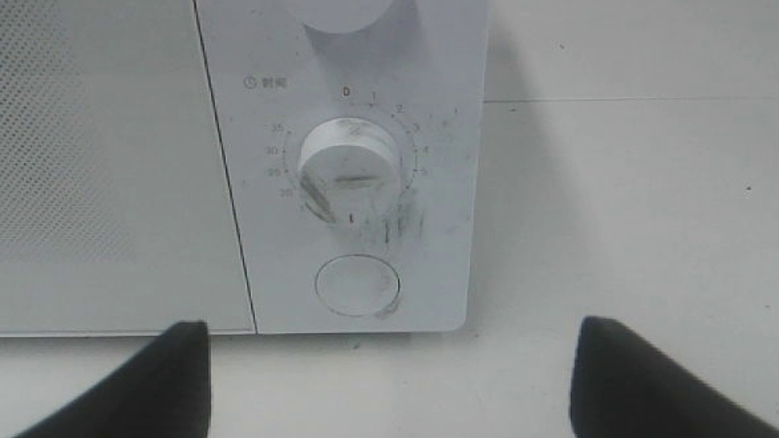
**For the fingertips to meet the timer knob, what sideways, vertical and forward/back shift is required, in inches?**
0.4 in to the left, then 0.0 in up, then 4.5 in forward

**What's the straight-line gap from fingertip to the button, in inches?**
6.3 in

